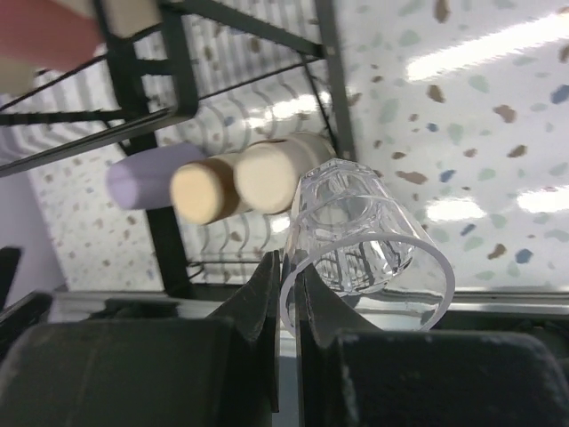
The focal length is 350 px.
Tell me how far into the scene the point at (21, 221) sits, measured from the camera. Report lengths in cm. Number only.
74
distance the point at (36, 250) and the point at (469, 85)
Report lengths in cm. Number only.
87
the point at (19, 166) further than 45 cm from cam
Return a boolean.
false
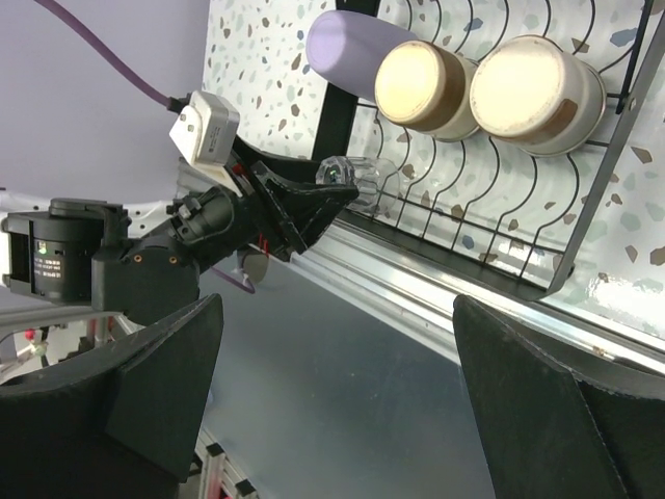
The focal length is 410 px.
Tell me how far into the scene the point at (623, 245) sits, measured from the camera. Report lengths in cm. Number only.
33
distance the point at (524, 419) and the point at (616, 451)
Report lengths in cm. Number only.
3
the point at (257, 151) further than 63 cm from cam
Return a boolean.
false
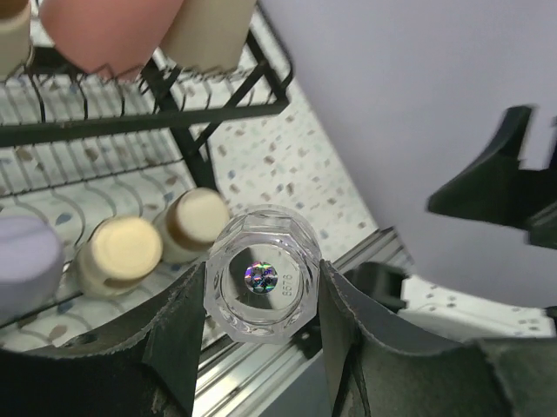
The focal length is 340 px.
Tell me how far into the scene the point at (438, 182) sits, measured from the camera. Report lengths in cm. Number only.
69
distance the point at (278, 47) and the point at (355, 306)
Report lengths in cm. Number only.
82
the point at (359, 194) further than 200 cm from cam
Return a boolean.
false
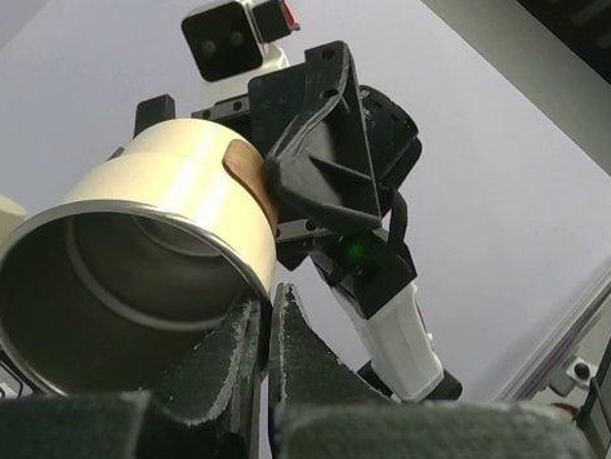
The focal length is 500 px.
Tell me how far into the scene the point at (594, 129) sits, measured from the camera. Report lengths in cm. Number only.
217
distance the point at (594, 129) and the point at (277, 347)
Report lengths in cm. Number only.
247
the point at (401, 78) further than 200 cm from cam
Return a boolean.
false
